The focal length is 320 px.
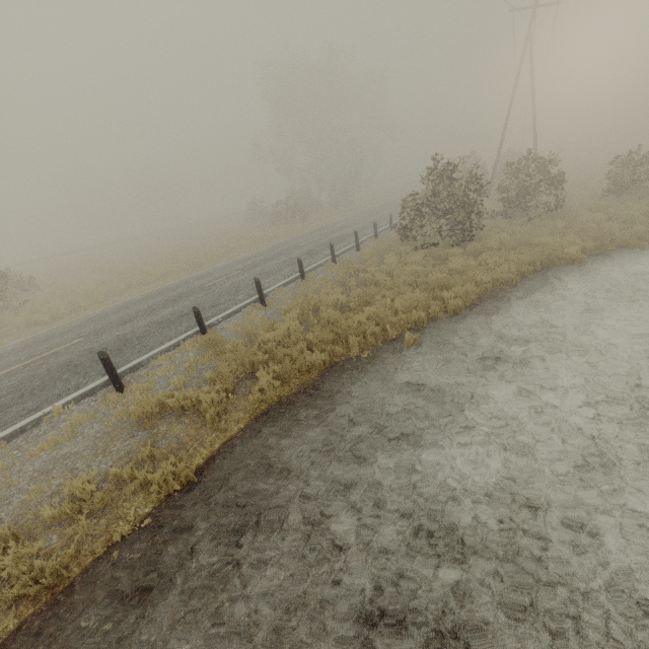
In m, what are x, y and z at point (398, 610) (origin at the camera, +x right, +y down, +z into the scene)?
(0.73, 2.85, 3.23)

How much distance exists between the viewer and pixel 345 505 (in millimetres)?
4336

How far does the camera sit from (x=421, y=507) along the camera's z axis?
13.6ft

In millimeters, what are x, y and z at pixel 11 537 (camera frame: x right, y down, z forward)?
(-4135, 2821, 4289)

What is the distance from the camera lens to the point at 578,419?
5074 millimetres

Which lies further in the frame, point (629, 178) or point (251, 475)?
point (629, 178)

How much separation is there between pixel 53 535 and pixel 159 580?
1819 mm

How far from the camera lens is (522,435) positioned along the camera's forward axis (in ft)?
16.2

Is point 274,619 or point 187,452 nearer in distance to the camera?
point 274,619

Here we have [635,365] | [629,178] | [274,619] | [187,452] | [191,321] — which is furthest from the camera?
[629,178]

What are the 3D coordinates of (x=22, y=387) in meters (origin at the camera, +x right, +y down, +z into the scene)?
(-7.49, 1.57, 8.05)

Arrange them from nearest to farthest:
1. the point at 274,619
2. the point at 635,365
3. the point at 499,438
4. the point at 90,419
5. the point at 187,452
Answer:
the point at 274,619 → the point at 499,438 → the point at 187,452 → the point at 635,365 → the point at 90,419

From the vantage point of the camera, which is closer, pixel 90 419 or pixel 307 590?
pixel 307 590

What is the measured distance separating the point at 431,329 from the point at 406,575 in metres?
5.79

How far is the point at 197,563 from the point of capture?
12.9 ft

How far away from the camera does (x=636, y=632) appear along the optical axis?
2.85 metres

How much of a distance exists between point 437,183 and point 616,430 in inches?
404

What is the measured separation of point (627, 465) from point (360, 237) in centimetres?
1700

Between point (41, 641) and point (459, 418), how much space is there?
5.92 m

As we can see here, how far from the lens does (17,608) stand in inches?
146
